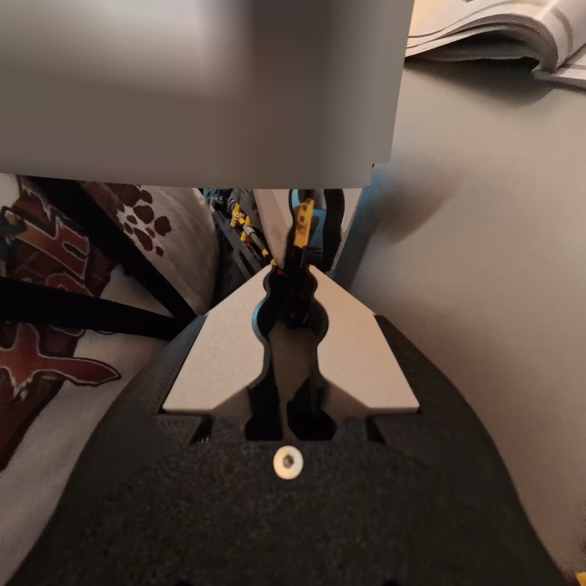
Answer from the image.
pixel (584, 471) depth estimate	0.087 metres
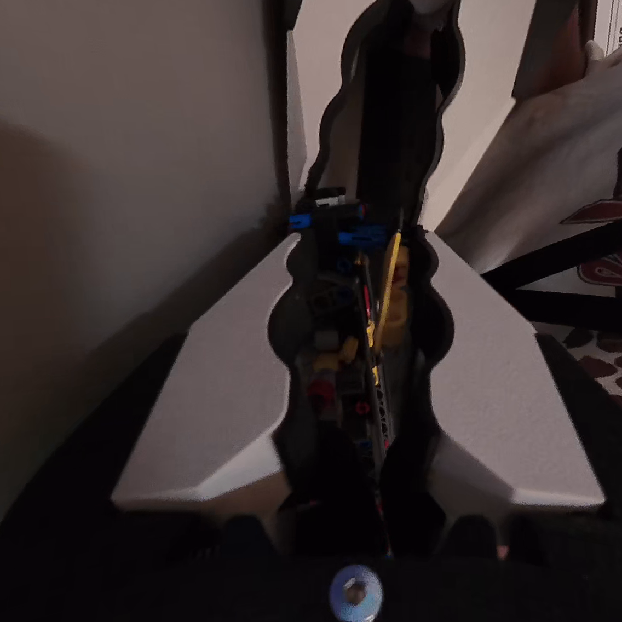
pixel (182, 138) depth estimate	0.134 metres
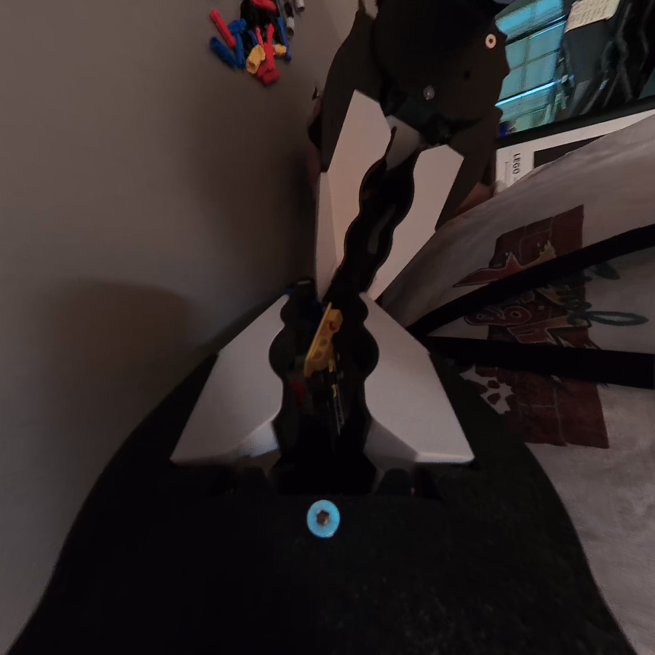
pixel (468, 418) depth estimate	0.073 metres
